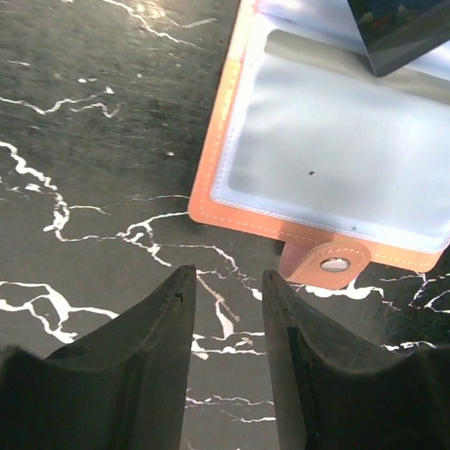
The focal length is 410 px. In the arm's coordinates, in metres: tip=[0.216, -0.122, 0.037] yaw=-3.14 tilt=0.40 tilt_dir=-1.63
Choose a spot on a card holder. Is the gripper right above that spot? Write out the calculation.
Card holder: pixel (352, 157)
Where the gripper would land: (225, 249)
Offset right in the image ≈ 0.044 m
Offset up in the image ≈ 0.042 m
Image right, in the arm's axes = (cos(yaw), sin(yaw)) = (cos(-3.14), sin(-3.14)) = (-1.000, -0.002)
Image up, in the arm's axes = (-sin(yaw), cos(yaw)) = (0.002, -1.000)
Move = offset right · image right + offset up · image up = 0.044 · (-1.000, -0.002) + 0.042 · (0.002, -1.000) = (-0.044, -0.042) m
Goal = tip + move = (0.216, -0.122) + (-0.044, -0.042) = (0.172, -0.164) m
Length of the move = √((-0.044)² + (-0.042)²) = 0.061 m
Lined up (within 0.02 m)? 0.061 ≥ 0.02, so no
